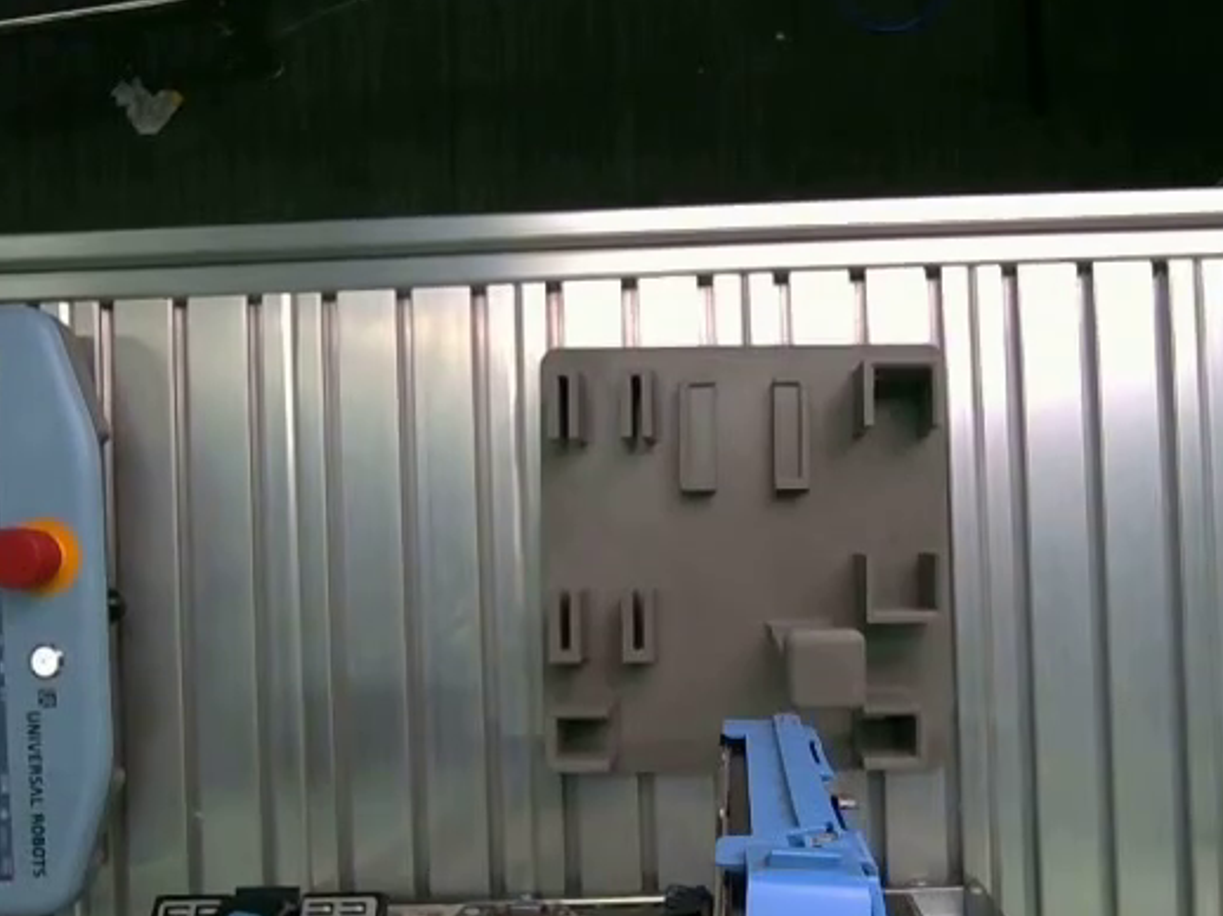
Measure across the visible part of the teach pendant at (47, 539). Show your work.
Physical span ~ 29.1 cm
Edge pixels: (47, 312), (47, 914)
Apparent span = 914 - 312 = 602 px
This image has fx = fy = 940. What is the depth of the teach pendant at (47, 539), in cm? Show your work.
Depth = focal length * physical span / apparent span = 940 * 29.1 / 602 = 45.4 cm
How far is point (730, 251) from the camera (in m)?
0.486
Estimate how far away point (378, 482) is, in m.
0.486
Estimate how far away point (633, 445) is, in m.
0.476
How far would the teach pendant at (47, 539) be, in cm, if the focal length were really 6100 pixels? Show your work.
Depth = focal length * physical span / apparent span = 6100 * 29.1 / 602 = 294.9 cm
